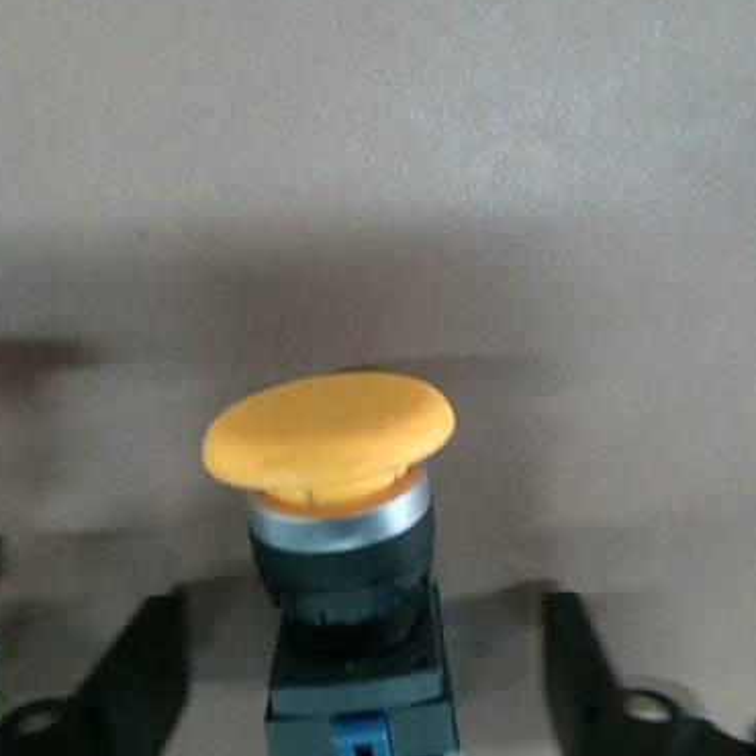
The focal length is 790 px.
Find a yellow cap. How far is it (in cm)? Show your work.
Pixel: (321, 444)
Edge pixels: (208, 465), (454, 424)
Size in the image = sqrt((454 - 208)**2 + (465 - 424)**2) = 249 px
Physical size ~ 3.9 cm
Depth = focal length * physical size / size in the image = 790 * 3.9 / 249 = 12.4 cm
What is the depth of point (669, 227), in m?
0.148
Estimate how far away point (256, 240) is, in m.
0.145
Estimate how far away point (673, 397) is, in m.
0.153
